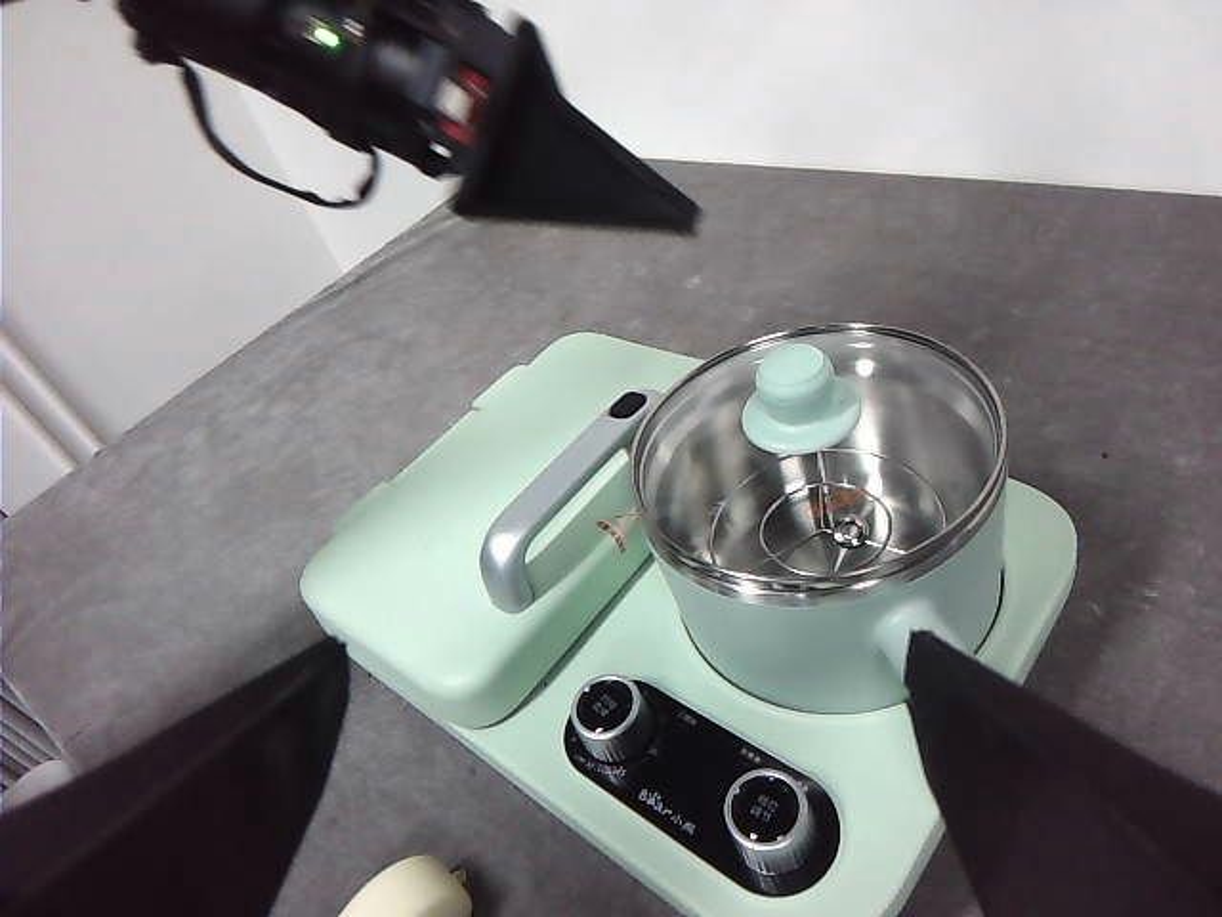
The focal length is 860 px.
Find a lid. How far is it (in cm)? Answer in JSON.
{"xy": [829, 457], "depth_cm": 36.5}
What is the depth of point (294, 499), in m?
0.683
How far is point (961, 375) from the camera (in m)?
0.371
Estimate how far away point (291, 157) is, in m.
1.448
